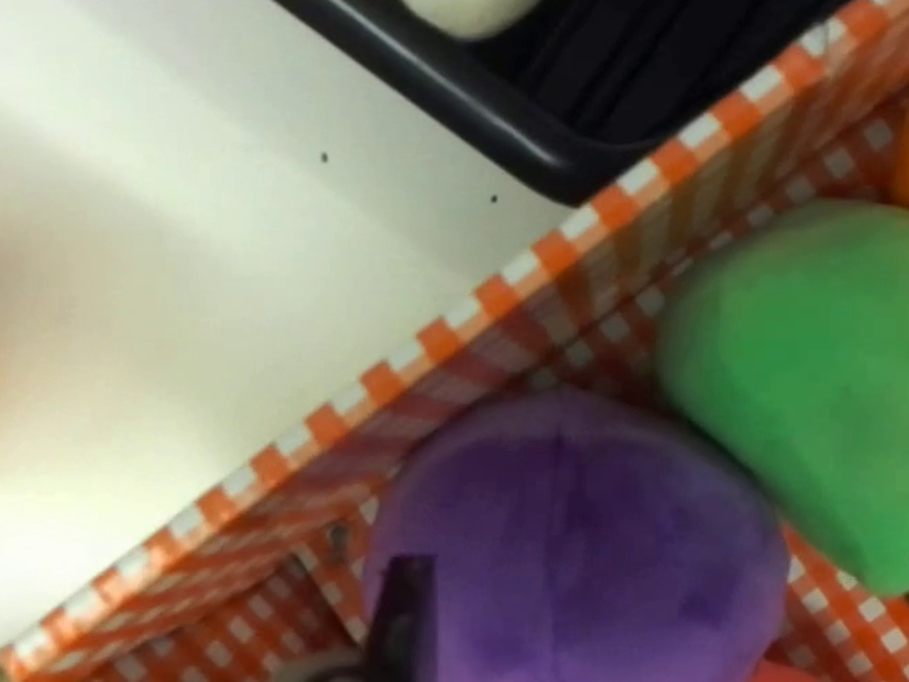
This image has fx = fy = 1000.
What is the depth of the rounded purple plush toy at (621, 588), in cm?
19.7
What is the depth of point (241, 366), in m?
0.248
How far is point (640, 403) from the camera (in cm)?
23.9
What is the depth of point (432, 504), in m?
0.194
